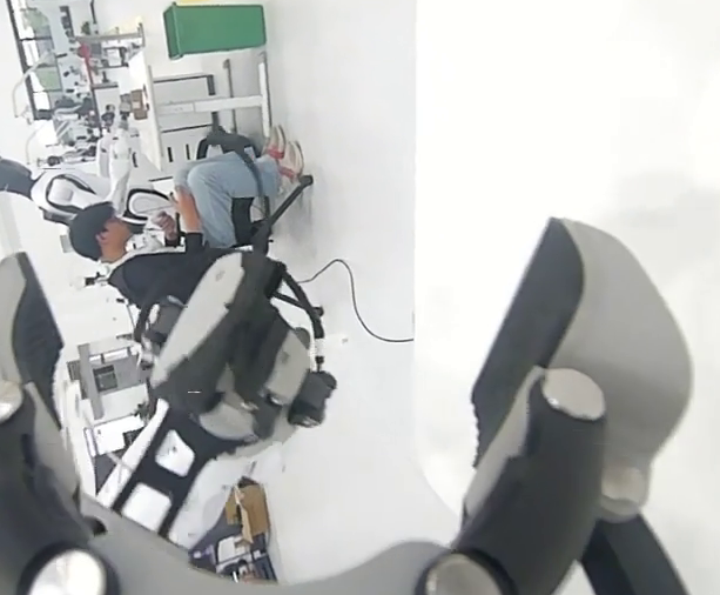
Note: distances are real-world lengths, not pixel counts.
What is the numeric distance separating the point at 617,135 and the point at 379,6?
4.987 ft

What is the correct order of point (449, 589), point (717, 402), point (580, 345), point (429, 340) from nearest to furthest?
point (449, 589) → point (580, 345) → point (717, 402) → point (429, 340)

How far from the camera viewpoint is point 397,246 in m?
1.878

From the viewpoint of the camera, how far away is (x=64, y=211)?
236.8 centimetres

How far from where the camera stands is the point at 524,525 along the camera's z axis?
0.071 meters

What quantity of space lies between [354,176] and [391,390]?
0.844 meters

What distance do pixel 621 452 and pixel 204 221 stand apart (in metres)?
2.255

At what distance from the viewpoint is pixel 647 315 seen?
0.090 meters

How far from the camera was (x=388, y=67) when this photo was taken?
1.648m

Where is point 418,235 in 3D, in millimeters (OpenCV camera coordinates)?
(52, -64, 530)

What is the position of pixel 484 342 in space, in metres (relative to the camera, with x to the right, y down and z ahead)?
(0.101, 0.034, 0.485)

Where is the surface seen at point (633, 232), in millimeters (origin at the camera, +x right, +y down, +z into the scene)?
(155, -42, 335)

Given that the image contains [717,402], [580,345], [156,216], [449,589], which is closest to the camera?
[449,589]

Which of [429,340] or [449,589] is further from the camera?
[429,340]

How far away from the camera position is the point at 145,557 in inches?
2.50

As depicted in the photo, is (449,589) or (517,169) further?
(517,169)

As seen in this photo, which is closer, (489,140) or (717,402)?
(717,402)

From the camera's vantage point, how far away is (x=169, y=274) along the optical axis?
6.586 ft

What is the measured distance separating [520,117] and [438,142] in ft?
0.316

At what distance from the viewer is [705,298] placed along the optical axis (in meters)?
0.312

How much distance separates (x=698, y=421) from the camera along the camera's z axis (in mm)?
340

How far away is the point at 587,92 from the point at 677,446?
21.4 centimetres

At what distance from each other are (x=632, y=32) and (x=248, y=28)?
247.4 cm
